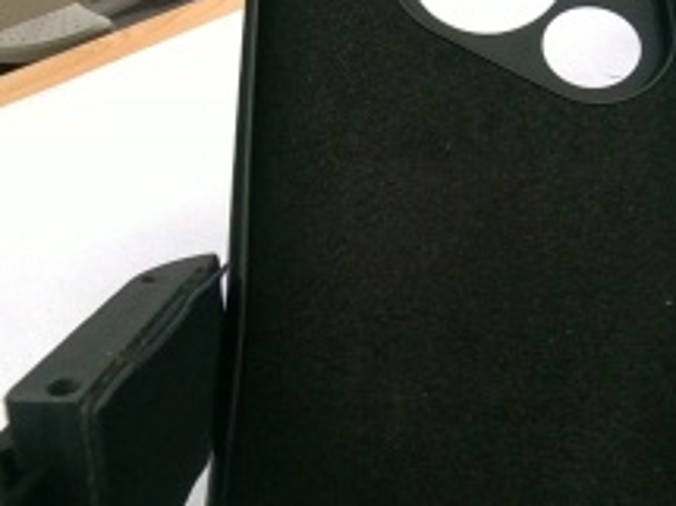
Input: Could you figure out which of the black phone case at pixel (488, 268) and the point at (482, 1) is farther away? Reply in plain English.
Output: Farther: the point at (482, 1)
Input: How far back from the lens is the point at (240, 149), in centimeters? Reply in plain English.
Output: The depth is 10.2 cm.
Input: Range to the point at (193, 275), in centimeters? Reply in plain English.
Output: Its depth is about 9.0 cm.
Input: Relative to the point at (429, 501), how far back does the point at (80, 124) sit, in centimeters? Reply in plain English.
Output: Close to 27.3 cm.
Input: how far apart the point at (80, 124) and the black phone case at pixel (488, 268)
(Unit: centimeters) Reply in plain English.
Output: Somewhere around 31.0 cm.
Input: At what distance from the camera does the point at (265, 268) appear, in centimeters? Reply in plain English.
Output: Around 9.6 cm.
Input: I want to know how far the point at (586, 378) is from the camera. (Unit: centimeters) Reply in plain English.
Output: I'd say 8.6 cm.
Input: Find the distance between the point at (240, 149) and the point at (586, 378). (Unit: centimeters) Reply in plain English.
Output: The distance is about 5.8 cm.
